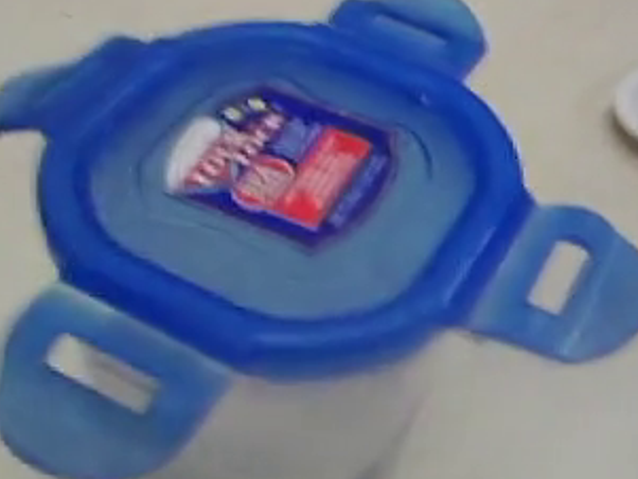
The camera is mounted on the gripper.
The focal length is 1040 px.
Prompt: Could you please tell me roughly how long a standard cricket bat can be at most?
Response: A cricket bat may be at most 38 inches long, which is about 96.5 centimetres.

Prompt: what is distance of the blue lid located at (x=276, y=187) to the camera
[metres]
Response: 0.176 meters

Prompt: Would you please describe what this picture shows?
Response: The picture shows a clear or whitish container topped with a blue lid that has flaps around its edge and a colourful label in the middle, standing on a pale surface.

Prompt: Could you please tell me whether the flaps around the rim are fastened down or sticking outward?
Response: The flaps are unfastened and sticking outward.

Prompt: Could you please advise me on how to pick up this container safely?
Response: Grip the container around its body rather than lifting it by the lid, since the lid could come off.

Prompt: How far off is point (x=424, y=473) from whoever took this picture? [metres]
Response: 0.332 meters

